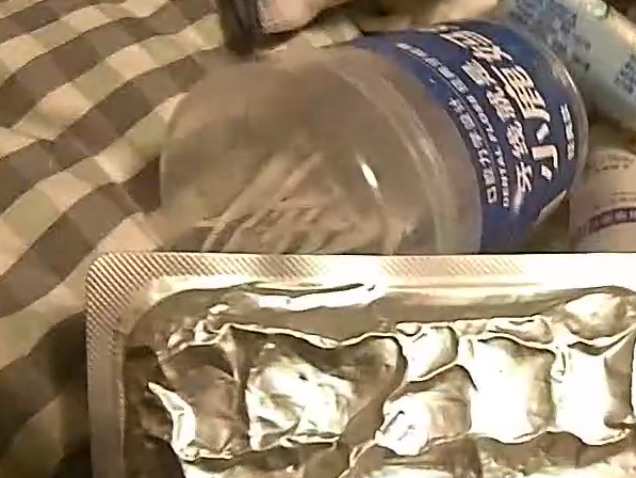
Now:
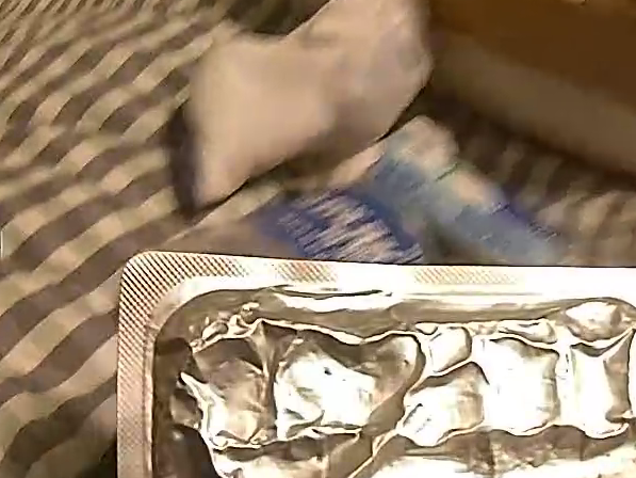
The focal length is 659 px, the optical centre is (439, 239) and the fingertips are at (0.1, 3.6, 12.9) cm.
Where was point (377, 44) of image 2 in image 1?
out of view
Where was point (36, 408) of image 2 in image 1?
[9, 341]
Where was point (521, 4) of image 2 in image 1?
out of view
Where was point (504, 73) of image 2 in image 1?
out of view
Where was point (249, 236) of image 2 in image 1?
[333, 72]
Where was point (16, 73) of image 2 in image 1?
out of view
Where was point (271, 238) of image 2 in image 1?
[382, 64]
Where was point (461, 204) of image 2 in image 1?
[625, 55]
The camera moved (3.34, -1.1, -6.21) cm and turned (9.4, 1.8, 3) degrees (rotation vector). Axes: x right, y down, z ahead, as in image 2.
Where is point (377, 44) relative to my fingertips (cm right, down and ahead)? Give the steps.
Match in image 1: out of view, so can't triangulate
Depth ≈ 24.3 cm
Right of the camera ≈ -2.4 cm
Down from the camera ≈ -7.4 cm
Offset = (right, down, depth) - fingertips = (-2.4, -7.4, 24.3) - (0.1, 3.6, 12.9) = (-2.5, -11.0, 11.4) cm
Between the fingers? no
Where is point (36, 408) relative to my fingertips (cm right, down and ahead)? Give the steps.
Match in image 1: (9, 341)
Lens distortion: too large to triangulate
Depth ≈ 15.2 cm
Right of the camera ≈ -11.1 cm
Down from the camera ≈ 4.6 cm
Offset = (right, down, depth) - fingertips = (-11.1, 4.6, 15.2) - (0.1, 3.6, 12.9) = (-11.2, 1.0, 2.3) cm
Between the fingers? no
